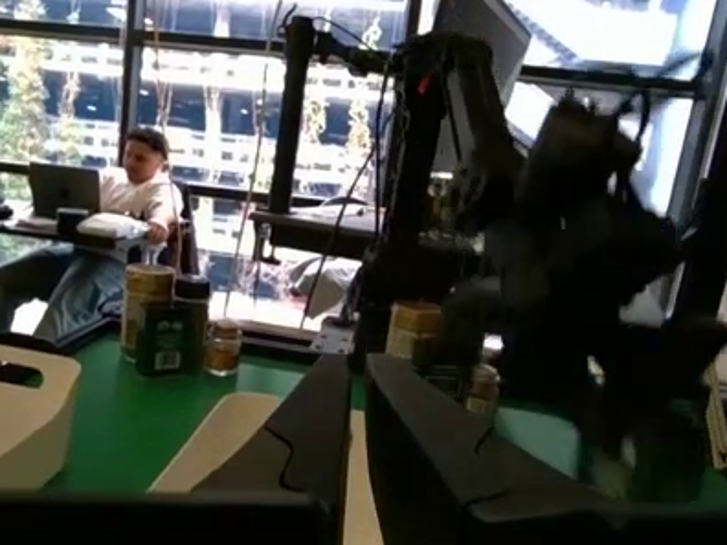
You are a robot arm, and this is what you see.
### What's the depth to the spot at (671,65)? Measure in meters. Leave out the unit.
3.13

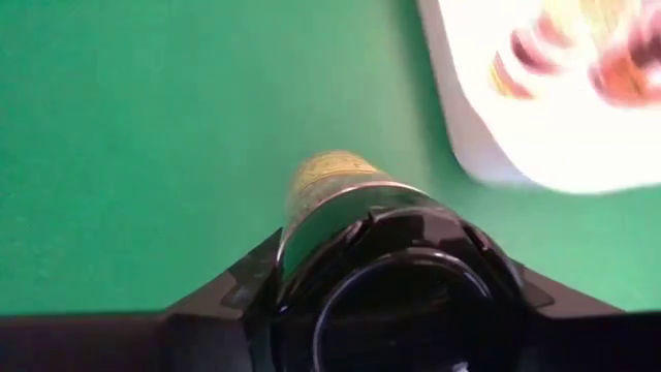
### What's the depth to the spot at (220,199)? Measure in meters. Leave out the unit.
0.20

